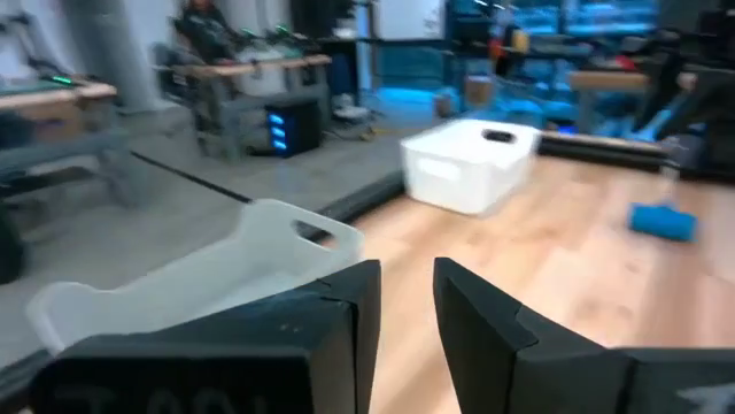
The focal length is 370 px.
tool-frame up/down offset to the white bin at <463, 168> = 5.5 cm down
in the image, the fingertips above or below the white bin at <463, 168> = below
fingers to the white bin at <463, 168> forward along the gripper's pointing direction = 36.7 cm
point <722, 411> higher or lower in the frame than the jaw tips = lower
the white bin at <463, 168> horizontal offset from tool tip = 10.5 cm right
